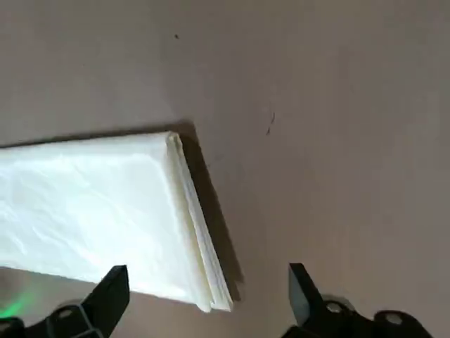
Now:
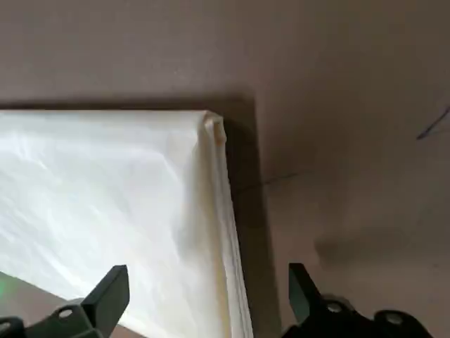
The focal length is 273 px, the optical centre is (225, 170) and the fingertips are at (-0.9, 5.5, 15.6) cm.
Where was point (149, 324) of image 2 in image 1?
[156, 284]
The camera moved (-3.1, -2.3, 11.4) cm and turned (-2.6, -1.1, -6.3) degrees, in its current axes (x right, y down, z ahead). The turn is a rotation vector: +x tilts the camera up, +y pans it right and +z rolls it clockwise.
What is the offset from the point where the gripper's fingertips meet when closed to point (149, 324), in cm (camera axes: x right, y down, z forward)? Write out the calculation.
In image 1: (156, 284)
Lens distortion: small
With the camera's turn undone = (156, 284) rotated by (2.6, 1.1, 6.3) degrees = (152, 261)
Disparity in y = 261 - 324 = -63 px
Pixels from centre = 261 - 170 = 91 px
Depth = (focal length × move down - pixels from centre × move ahead) / disparity = (273 × (-2.3) - 91 × 11.4) / (-63) = (-627.9 - 1037.4) / (-63) = -1665.3 / (-63) = 26.4 cm
Right of the camera ≈ -7.5 cm
Down from the camera ≈ 15.1 cm
Offset = (right, down, depth) - fingertips = (-7.5, 15.1, 26.4) - (-0.9, 5.5, 15.6) = (-6.6, 9.6, 10.8) cm
Between the fingers? no
